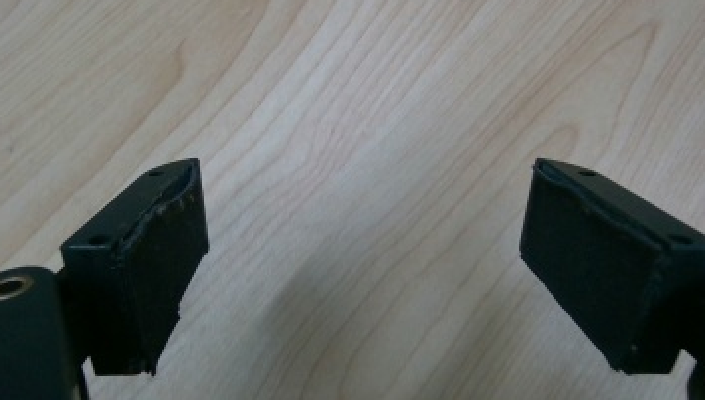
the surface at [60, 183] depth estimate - 0.143 m
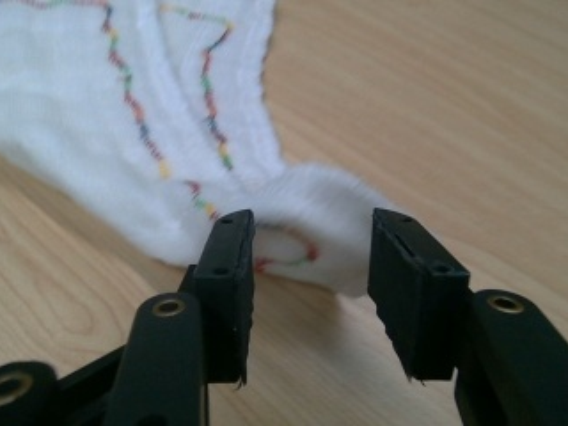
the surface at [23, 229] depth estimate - 0.155 m
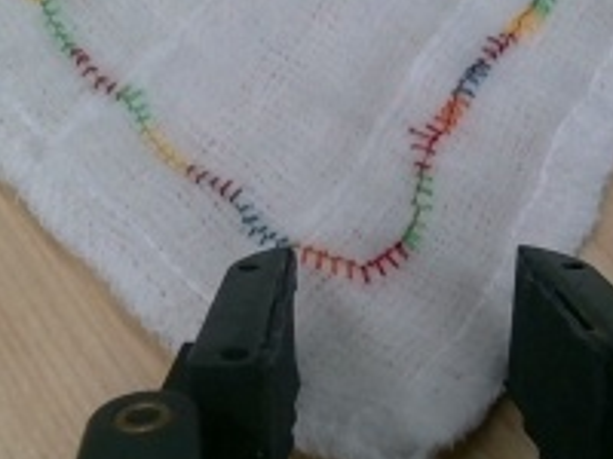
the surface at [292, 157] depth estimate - 0.114 m
